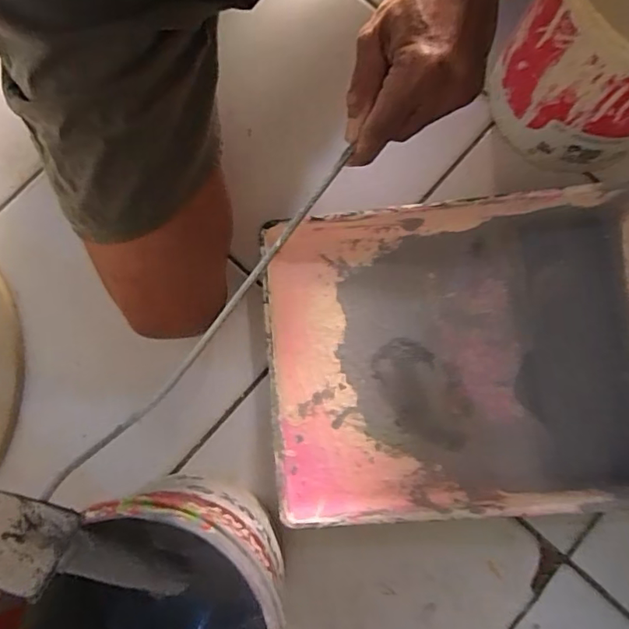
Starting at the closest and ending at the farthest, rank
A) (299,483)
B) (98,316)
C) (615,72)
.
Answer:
(615,72), (299,483), (98,316)

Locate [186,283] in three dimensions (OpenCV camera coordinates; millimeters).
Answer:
(-110, -27, 457)

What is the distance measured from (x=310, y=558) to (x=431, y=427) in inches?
6.89

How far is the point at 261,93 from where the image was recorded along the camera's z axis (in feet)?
1.96

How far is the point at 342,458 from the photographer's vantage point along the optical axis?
509 mm

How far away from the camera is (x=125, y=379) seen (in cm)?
54.7

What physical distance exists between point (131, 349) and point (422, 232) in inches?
12.59

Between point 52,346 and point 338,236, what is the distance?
31.4 centimetres

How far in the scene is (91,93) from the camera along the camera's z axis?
37.9cm

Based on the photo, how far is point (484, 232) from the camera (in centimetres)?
54.6

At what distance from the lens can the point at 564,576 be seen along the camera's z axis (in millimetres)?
519

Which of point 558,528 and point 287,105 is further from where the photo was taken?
point 287,105

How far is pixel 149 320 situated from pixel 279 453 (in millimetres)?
163

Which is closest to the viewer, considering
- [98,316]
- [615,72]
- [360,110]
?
[360,110]

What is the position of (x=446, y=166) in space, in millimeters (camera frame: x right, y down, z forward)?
(143, -162, 588)

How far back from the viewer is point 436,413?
0.52 meters

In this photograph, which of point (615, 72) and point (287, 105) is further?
point (287, 105)

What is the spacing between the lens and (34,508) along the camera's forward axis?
0.982 feet

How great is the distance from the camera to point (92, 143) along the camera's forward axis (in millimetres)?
387

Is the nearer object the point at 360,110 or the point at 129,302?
the point at 360,110

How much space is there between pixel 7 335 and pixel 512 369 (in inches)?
19.68

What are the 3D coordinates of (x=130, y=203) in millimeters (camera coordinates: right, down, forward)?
(-142, -86, 407)

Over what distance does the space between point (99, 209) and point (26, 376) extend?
8.93 inches
